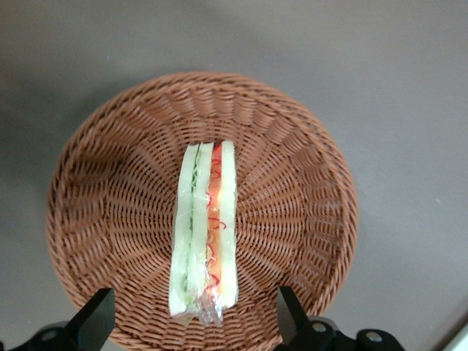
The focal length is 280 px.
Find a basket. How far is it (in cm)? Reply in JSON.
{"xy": [102, 183], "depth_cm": 28.7}
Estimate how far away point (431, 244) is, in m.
0.348
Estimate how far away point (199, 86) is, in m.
0.252
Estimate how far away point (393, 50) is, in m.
0.306
